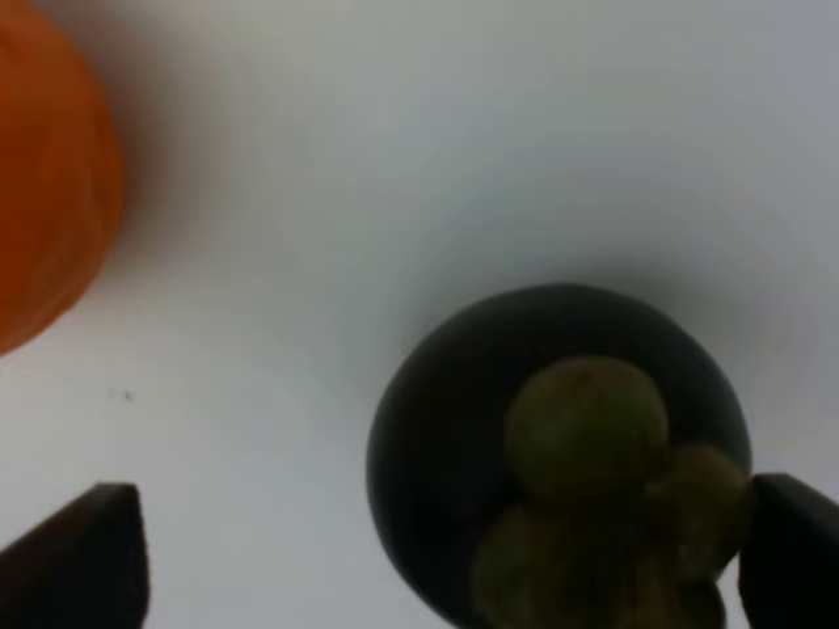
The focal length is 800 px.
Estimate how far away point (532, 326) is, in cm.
13.4
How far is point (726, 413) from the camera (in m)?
0.135
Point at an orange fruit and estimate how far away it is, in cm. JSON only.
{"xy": [46, 198], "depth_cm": 11.7}
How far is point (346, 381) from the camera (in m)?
0.175
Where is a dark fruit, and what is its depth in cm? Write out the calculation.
Pixel: (565, 460)
Edges: (505, 455), (662, 400)
Size in the image = √((662 − 505)² + (455 − 400)²) = 166 px
Physical size ≈ 2.5 cm
Depth = focal length × physical size / size in the image = 800 × 2.5 / 166 = 12.0 cm
